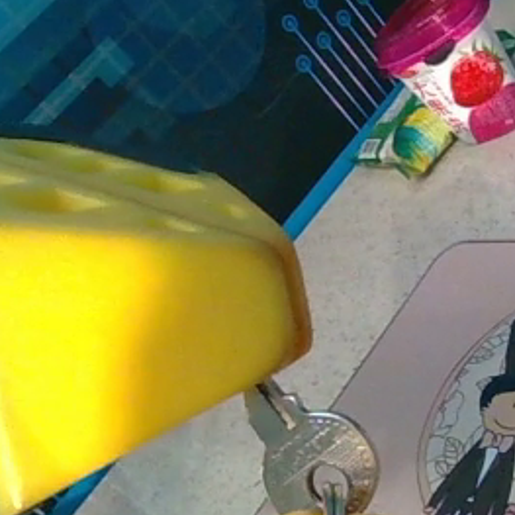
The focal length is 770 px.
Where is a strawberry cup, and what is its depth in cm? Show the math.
Position in the image: (437, 46)
Endpoints: (424, 102), (494, 31)
Span in the image = sqrt((494 - 424)^2 + (102 - 31)^2) = 100 px
True span ≈ 7.3 cm
Depth = focal length * true span / span in the image = 770 * 7.3 / 100 = 56.2 cm
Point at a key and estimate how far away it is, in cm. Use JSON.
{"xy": [316, 447], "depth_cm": 9.2}
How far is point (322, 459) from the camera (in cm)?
9.1
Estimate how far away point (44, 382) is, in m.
0.080
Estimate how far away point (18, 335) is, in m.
0.079
